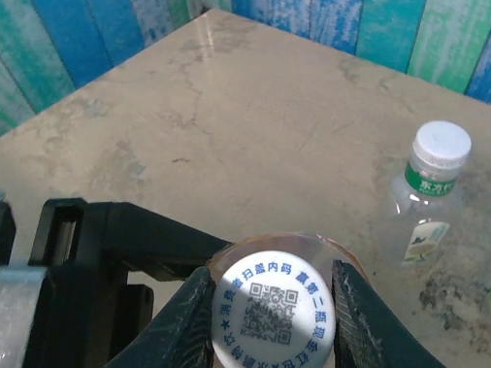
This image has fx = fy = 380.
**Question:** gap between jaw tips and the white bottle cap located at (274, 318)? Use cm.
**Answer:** 1.5 cm

